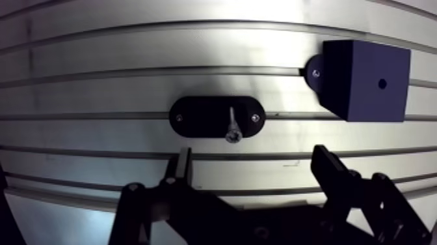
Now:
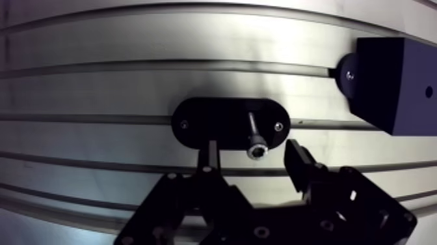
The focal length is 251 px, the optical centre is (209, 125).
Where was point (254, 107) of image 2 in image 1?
[235, 102]
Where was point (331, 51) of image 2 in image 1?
[301, 53]
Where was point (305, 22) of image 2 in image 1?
[276, 31]
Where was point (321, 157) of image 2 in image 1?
[296, 144]
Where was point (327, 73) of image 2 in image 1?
[298, 72]
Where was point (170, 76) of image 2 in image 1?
[169, 80]
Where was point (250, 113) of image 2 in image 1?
[230, 107]
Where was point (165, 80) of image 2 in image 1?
[165, 83]
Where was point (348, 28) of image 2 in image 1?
[314, 33]
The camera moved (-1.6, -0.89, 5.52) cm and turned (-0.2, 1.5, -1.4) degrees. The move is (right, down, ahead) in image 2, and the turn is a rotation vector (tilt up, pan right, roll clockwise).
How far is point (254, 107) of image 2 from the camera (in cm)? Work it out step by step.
In image 1: (235, 102)
Lens distortion: small
Corrected for the turn = (235, 102) rotated by (0.2, -1.5, 1.4) degrees = (229, 102)
Disparity in x = 229 − 254 = -25 px
Pixels from centre = 229 − 209 = 20 px
Depth = (focal length × move right − pixels from centre × move ahead) / disparity = (251 × (-1.6) − 20 × 5.52) / (-25) = (-401.6 − 110.4) / (-25) = -512 / (-25) = 20.5 cm
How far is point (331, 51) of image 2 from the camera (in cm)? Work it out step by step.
In image 1: (301, 53)
Lens distortion: too large to triangulate
Depth by eye ≈ 20.2 cm
